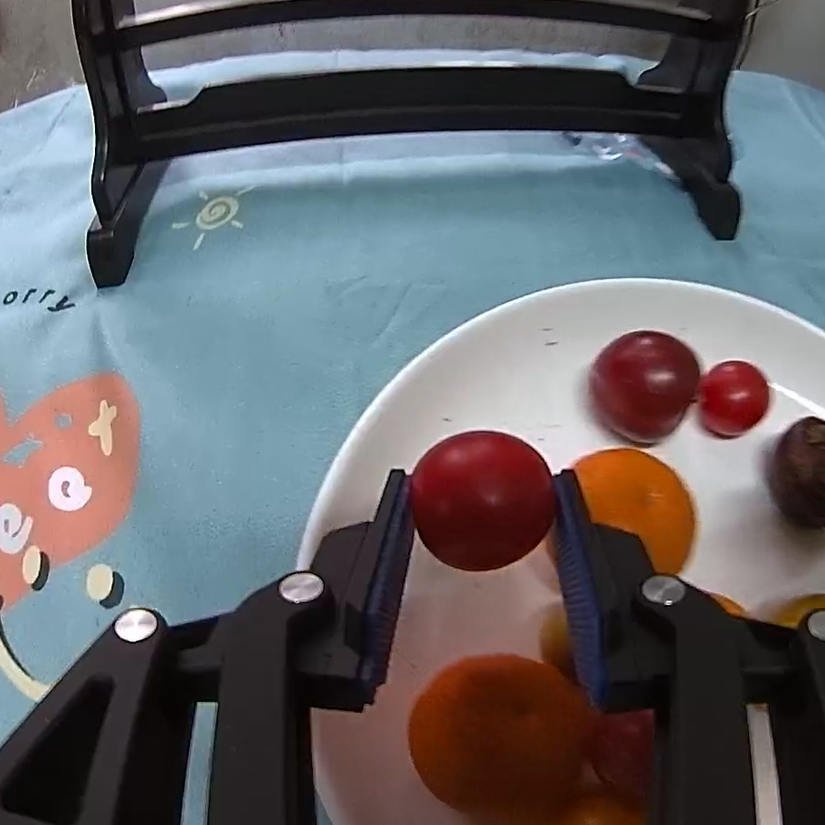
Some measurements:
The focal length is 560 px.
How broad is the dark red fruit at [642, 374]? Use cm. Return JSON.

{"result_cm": 3.6}

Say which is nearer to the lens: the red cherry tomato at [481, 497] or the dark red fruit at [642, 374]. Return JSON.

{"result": "red cherry tomato"}

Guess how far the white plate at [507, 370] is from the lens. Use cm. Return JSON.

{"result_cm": 19.5}

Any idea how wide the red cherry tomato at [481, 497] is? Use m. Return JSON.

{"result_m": 0.028}

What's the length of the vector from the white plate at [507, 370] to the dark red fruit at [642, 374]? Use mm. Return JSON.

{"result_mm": 47}

